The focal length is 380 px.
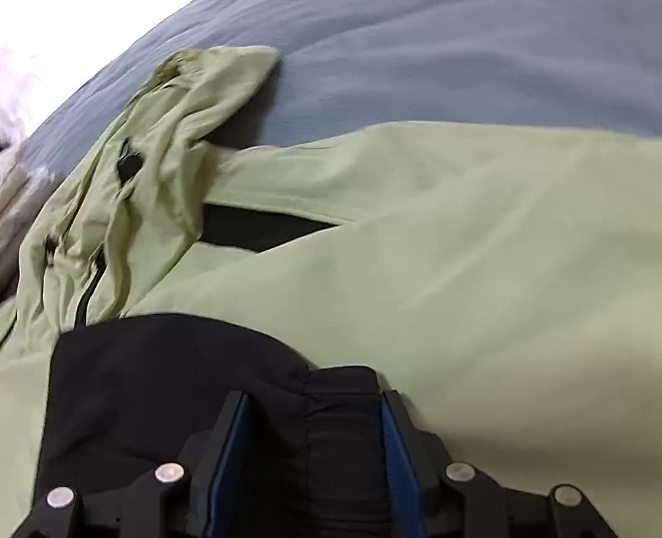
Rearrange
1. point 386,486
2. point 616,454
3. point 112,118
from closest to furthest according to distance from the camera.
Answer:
point 616,454
point 386,486
point 112,118

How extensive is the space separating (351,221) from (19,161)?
42.1cm

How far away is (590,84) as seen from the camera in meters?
0.139

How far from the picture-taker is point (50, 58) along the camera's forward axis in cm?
78.7

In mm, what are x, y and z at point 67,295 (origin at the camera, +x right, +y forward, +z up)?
(-178, 211, -14)

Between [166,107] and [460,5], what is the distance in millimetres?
271

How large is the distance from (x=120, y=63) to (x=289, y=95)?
0.693m

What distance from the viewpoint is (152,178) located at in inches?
7.31

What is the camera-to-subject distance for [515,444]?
8.4 centimetres

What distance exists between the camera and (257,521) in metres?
0.094

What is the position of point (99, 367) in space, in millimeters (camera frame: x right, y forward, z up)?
(-103, 141, -42)

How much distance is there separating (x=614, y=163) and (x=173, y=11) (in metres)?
1.133

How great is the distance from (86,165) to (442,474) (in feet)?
1.323

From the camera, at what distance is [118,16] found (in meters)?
0.772

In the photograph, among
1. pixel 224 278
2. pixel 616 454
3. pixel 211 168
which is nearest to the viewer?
pixel 616 454

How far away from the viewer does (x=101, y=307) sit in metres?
0.191

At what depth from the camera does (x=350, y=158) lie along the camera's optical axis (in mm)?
167

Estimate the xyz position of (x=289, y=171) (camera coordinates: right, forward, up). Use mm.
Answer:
(-20, 177, 47)

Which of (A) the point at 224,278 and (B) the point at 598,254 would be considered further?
(A) the point at 224,278

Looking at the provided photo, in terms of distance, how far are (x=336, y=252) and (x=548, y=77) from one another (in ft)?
0.479

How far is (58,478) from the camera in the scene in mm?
113

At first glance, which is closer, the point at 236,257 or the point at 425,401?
the point at 425,401

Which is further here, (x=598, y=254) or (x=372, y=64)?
(x=372, y=64)
